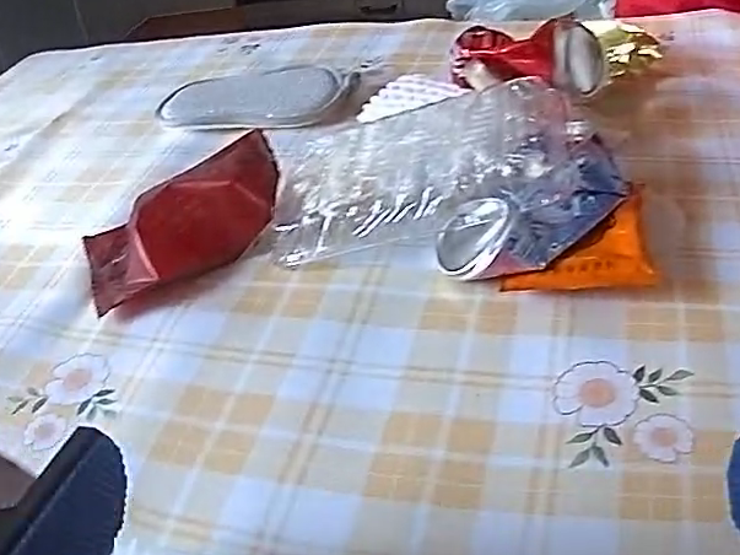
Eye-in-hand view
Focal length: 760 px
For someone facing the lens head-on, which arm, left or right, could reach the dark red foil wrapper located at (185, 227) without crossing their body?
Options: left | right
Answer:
right
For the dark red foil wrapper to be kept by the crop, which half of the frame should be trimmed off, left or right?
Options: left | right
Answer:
right
